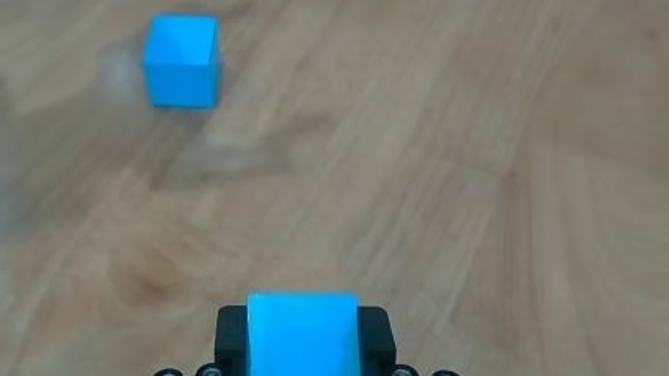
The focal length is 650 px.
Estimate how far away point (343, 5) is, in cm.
34.7
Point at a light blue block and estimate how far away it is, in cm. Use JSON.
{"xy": [181, 55], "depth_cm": 28.7}
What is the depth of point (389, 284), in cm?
25.6
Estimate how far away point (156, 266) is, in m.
0.26
